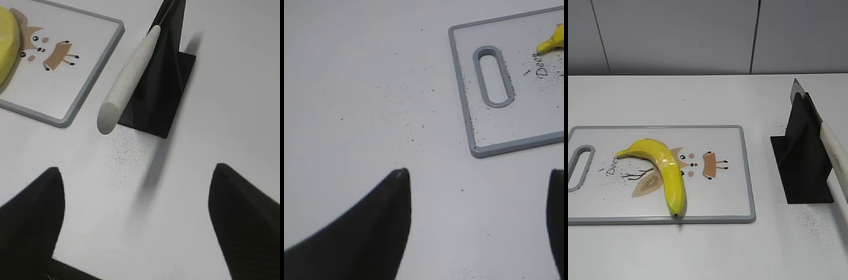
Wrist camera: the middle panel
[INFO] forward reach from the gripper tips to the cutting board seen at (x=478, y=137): 0.246m
